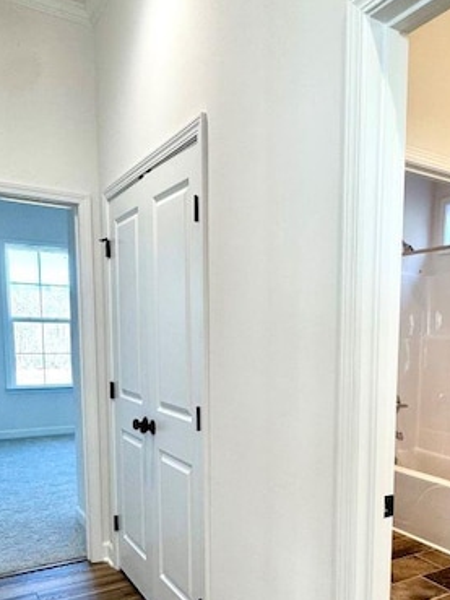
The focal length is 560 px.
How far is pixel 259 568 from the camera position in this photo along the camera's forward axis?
5.77 feet

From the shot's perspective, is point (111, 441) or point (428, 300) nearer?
point (111, 441)

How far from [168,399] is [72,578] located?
4.78ft

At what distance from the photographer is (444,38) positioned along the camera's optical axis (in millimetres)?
2510

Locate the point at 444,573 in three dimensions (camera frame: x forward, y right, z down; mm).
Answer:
(2941, 1308, 1637)

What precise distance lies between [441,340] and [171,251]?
7.64ft

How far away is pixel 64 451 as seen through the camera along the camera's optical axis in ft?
22.1

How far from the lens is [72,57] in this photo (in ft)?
12.0

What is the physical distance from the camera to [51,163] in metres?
3.54

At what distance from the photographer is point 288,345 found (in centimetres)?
166

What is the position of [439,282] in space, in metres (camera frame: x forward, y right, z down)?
(4.04, 1.61, -0.12)

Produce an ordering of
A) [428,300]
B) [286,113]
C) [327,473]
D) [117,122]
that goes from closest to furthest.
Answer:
1. [327,473]
2. [286,113]
3. [117,122]
4. [428,300]

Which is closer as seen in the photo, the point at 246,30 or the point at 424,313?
the point at 246,30

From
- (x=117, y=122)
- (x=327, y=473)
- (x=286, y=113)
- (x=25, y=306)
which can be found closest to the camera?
(x=327, y=473)

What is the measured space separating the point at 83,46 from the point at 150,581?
2.98m

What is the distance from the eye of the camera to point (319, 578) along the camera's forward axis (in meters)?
1.45

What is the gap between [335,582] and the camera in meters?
1.35

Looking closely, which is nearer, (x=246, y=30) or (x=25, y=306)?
(x=246, y=30)

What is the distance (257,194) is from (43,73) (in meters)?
2.19

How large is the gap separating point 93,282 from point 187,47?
5.06ft

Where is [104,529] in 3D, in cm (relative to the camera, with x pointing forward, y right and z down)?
(344, -72, 144)

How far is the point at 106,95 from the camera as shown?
346 centimetres

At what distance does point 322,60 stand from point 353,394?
2.86 feet
